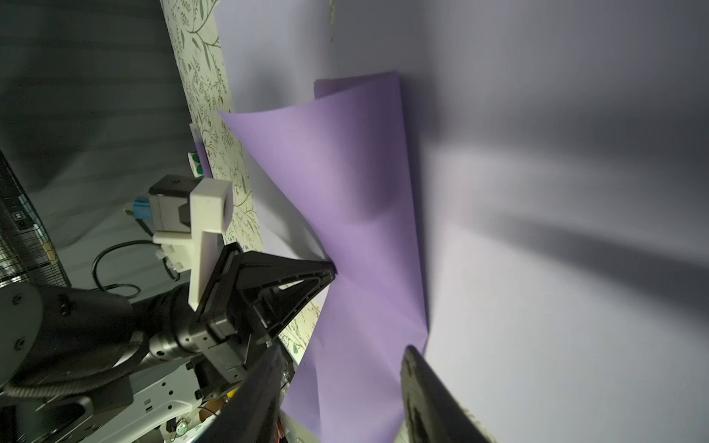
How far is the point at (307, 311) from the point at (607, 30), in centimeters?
approximately 32 centimeters
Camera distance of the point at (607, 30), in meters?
approximately 0.07 meters
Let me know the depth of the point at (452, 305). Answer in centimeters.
approximately 14 centimeters
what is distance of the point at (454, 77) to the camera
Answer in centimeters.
approximately 10 centimeters
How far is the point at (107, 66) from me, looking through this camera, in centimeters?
approximately 49 centimeters
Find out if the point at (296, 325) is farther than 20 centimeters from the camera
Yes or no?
yes
